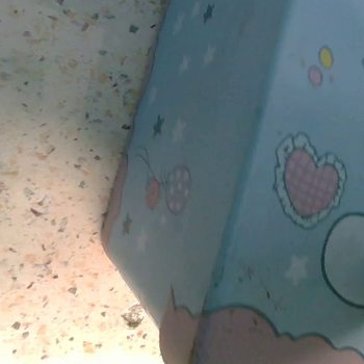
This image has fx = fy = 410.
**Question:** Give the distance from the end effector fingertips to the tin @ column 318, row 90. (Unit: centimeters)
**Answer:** 5.1

